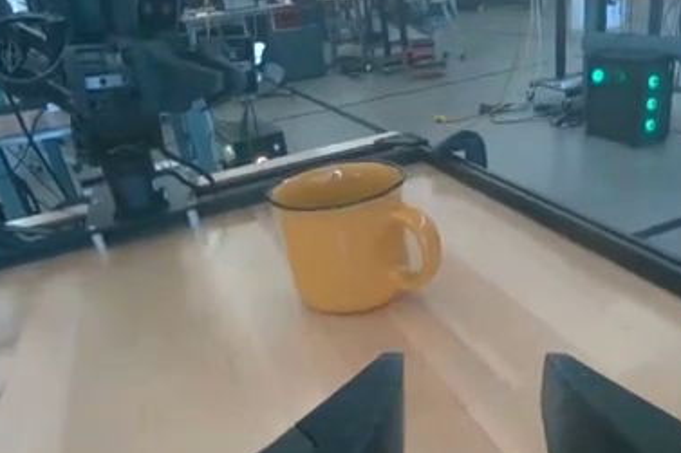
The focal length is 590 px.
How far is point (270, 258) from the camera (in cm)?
58.6
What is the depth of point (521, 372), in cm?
38.1
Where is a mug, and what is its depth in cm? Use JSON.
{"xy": [347, 217], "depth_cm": 42.4}
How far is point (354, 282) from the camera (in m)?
0.451
